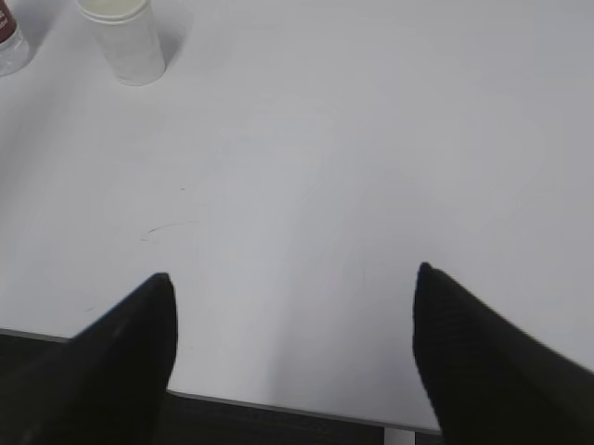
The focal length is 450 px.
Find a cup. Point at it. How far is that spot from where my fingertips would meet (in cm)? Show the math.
Where the fingertips would meet: at (294, 301), depth ≈ 12.1 cm
Cup: at (124, 30), depth ≈ 40.8 cm
Ahead = object depth − fingertip depth = 40.8 − 12.1 = 28.7 cm
Right of the fingertips ≈ -15.4 cm
Down from the fingertips ≈ -18.2 cm
Straight-line distance = √(ahead² + right² + down²) = √(28.7² + (-15.4)² + (-18.2)²) = 37.3 cm
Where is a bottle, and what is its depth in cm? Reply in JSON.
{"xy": [13, 44], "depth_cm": 48.1}
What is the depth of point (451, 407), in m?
0.098
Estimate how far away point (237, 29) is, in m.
0.541
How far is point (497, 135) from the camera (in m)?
0.445
